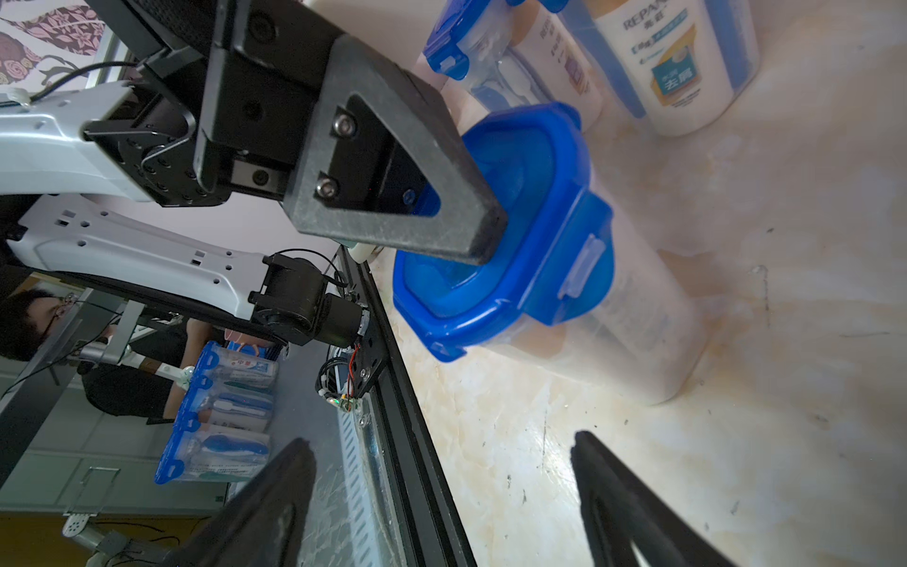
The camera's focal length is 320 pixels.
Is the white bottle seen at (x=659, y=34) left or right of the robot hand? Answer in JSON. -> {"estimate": "right"}
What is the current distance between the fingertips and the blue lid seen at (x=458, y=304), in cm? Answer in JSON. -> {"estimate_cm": 4.2}
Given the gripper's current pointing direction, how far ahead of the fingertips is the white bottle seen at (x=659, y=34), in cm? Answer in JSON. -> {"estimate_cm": 13.9}
